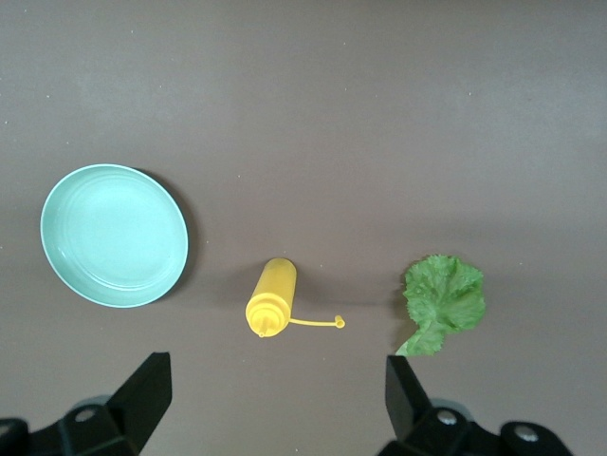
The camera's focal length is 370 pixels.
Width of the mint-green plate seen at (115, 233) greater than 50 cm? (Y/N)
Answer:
N
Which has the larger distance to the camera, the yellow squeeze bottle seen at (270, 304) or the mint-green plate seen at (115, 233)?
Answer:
mint-green plate
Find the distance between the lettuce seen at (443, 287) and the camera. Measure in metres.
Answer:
0.514
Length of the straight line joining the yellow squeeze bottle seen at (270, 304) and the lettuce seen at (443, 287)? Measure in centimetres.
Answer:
26.8
